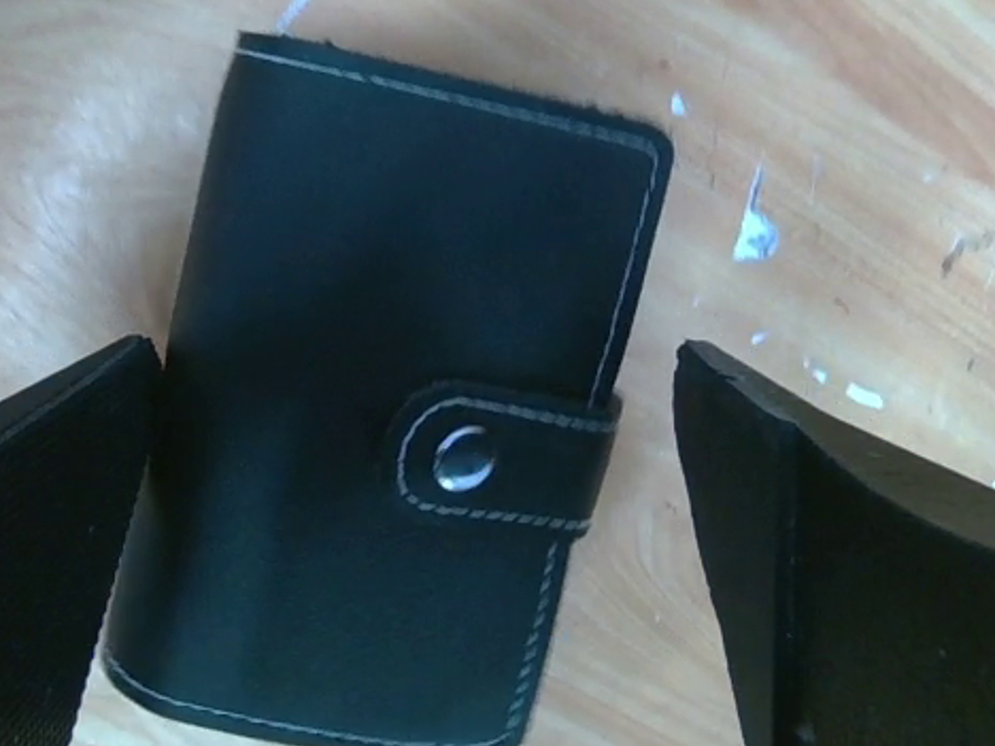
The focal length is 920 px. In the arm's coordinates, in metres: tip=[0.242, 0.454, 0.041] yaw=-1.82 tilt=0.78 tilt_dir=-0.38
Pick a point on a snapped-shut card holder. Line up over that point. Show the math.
Snapped-shut card holder: pixel (411, 294)
Going straight down, the gripper lands at: (416, 365)
Gap right in the picture ≈ -0.002 m
Gap up in the picture ≈ 0.014 m
Picture right, in the arm's axes = (cos(yaw), sin(yaw)) = (cos(-1.82), sin(-1.82)) = (-0.247, -0.969)
Picture up, in the arm's axes = (-sin(yaw), cos(yaw)) = (0.969, -0.247)
Move = gap right · picture right + gap up · picture up = -0.002 · (-0.247, -0.969) + 0.014 · (0.969, -0.247) = (0.014, -0.002) m
Goal = tip + move = (0.242, 0.454) + (0.014, -0.002) = (0.256, 0.452) m
Distance to move = √(0.014² + (-0.002)²) = 0.014 m
Lined up already (within 0.02 m)? 0.014 < 0.02, so yes
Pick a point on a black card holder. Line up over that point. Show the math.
Black card holder: pixel (422, 230)
Going straight down, the gripper lands at: (416, 365)
Gap right in the picture ≈ -0.001 m
Gap up in the picture ≈ 0.023 m
Picture right, in the arm's axes = (cos(yaw), sin(yaw)) = (cos(-1.82), sin(-1.82)) = (-0.247, -0.969)
Picture up, in the arm's axes = (-sin(yaw), cos(yaw)) = (0.969, -0.247)
Move = gap right · picture right + gap up · picture up = -0.001 · (-0.247, -0.969) + 0.023 · (0.969, -0.247) = (0.023, -0.005) m
Goal = tip + move = (0.242, 0.454) + (0.023, -0.005) = (0.265, 0.449) m
Distance to move = √(0.023² + (-0.005)²) = 0.024 m
Lined up already (within 0.02 m)? 0.024 ≥ 0.02, so no
